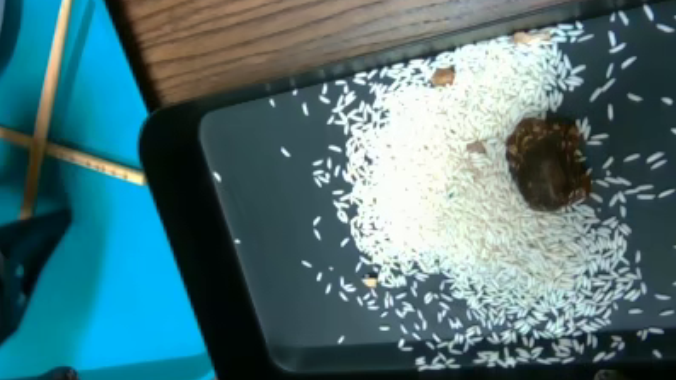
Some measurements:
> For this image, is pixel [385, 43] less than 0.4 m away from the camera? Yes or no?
yes
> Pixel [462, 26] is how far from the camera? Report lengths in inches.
Roughly 9.9 in.
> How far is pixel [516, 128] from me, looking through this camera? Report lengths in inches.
9.9 in from the camera.
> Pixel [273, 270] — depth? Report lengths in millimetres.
Around 319 mm.
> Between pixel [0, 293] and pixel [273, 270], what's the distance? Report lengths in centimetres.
Looks like 14.2 cm.
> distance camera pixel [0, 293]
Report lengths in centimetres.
Estimated at 27.9 cm.
